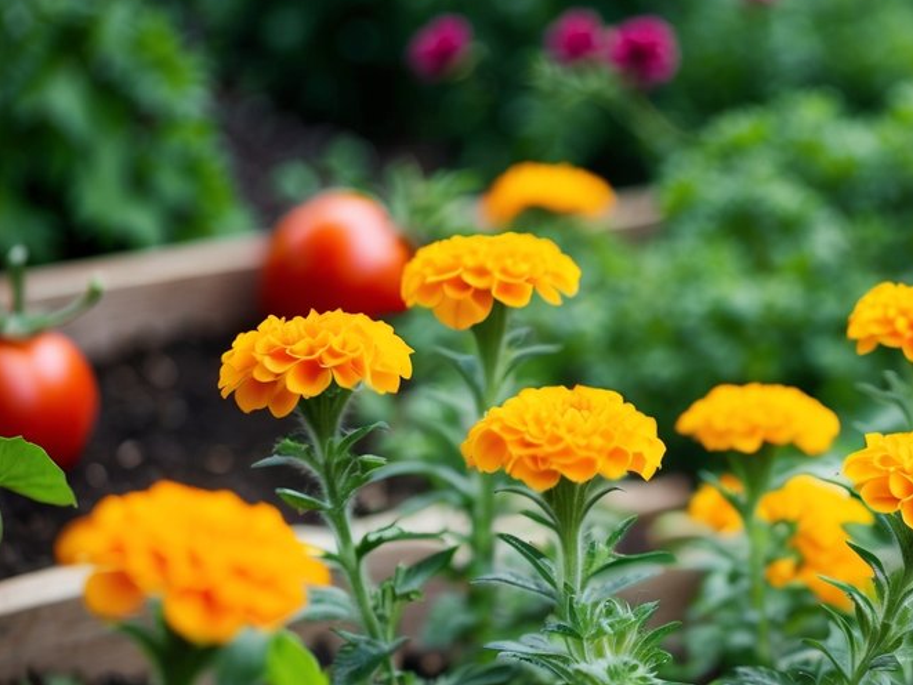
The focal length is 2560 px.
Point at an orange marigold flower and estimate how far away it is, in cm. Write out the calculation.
Pixel: (191, 561)
Edge pixels: (57, 540), (325, 580)
Apparent size = sqrt((325 - 57)**2 + (580 - 540)**2) = 271 px
Real size ~ 5.6 cm
Depth = focal length * real size / apparent size = 2560 * 5.6 / 271 = 52.9 cm
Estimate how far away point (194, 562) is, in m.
0.531
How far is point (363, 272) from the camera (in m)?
0.952
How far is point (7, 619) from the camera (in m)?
0.755
